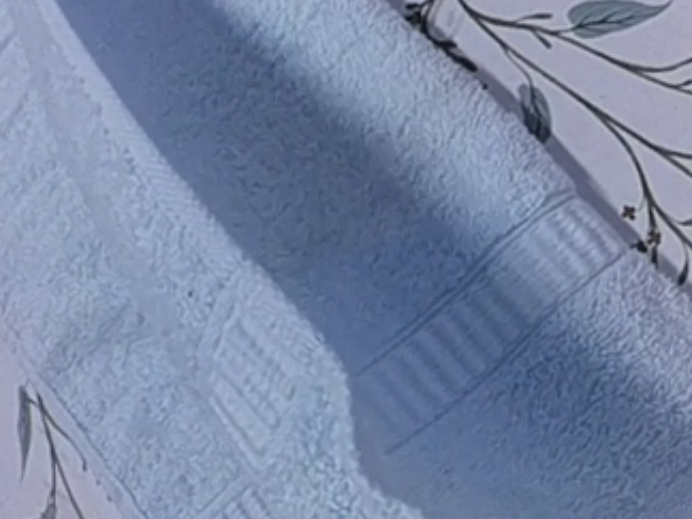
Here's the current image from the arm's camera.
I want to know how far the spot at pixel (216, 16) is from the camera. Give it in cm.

approx. 24.6 centimetres

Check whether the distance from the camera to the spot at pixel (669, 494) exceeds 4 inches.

yes

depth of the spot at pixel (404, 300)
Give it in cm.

approx. 19.3 centimetres

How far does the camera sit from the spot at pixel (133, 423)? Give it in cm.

approx. 21.5 centimetres

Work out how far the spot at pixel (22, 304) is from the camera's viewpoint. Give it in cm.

approx. 24.2 centimetres

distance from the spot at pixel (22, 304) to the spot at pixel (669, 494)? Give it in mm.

approx. 213 millimetres

